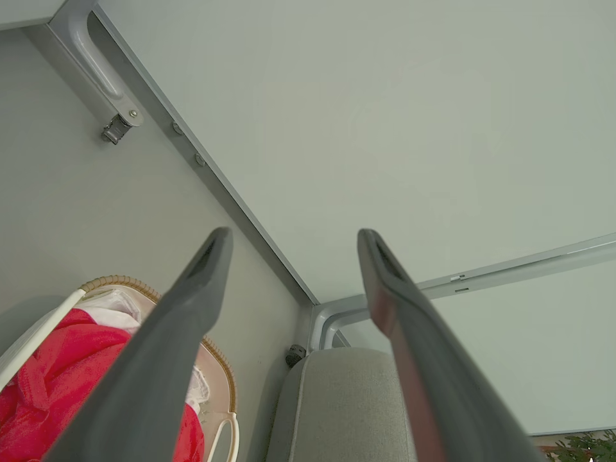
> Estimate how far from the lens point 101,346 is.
0.346m
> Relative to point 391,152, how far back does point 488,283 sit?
0.194m
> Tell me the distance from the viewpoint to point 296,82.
0.591m
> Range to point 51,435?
0.277m
